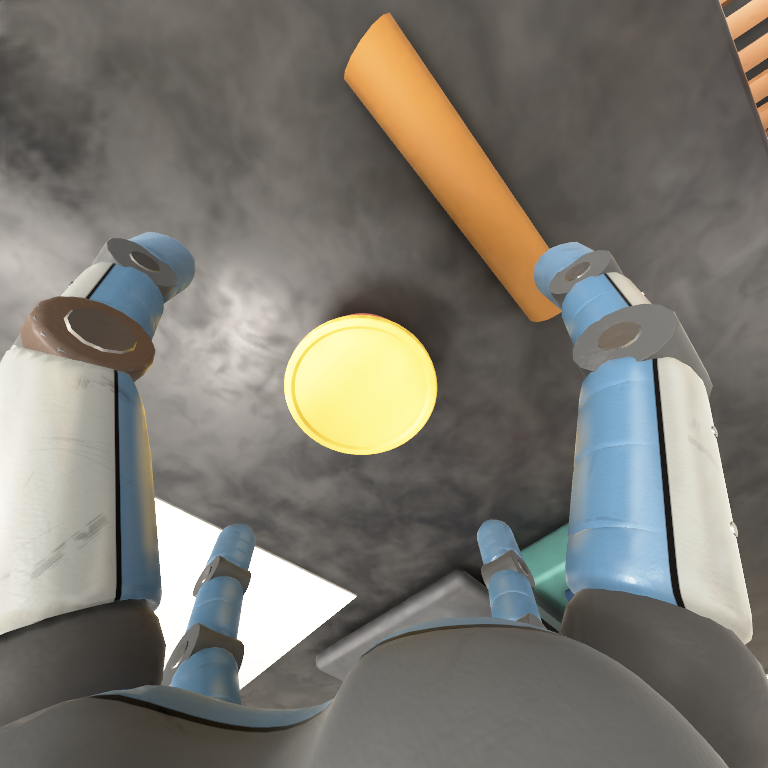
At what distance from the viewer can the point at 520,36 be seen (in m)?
0.194

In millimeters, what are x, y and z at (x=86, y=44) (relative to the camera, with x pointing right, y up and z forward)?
(-168, 192, 190)

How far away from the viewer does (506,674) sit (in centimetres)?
2.7

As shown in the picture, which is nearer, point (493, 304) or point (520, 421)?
point (493, 304)

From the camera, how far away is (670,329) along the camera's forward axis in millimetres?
69

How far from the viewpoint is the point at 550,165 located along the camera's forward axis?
222 millimetres

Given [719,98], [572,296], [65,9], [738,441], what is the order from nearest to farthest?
[572,296], [65,9], [719,98], [738,441]

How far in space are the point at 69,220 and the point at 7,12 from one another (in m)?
0.103

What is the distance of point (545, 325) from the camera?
0.883ft

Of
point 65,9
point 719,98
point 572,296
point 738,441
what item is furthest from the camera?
point 738,441

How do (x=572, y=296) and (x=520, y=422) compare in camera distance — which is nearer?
(x=572, y=296)

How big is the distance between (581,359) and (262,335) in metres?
0.236

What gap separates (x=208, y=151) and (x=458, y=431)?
0.922 ft

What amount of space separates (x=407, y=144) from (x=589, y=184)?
0.131 meters

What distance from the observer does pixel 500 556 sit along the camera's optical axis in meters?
0.183

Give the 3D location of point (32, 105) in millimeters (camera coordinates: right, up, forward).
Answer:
(-210, 167, 201)

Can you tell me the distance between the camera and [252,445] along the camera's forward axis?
1.020 feet

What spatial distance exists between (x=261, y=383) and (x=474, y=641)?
0.278m

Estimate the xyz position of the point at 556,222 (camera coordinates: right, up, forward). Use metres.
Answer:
(0.122, 0.114, 0.237)

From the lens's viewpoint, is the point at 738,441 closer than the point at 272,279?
No

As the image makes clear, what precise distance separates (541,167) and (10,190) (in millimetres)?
349

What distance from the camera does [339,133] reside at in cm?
21.1

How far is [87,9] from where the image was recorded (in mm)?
184
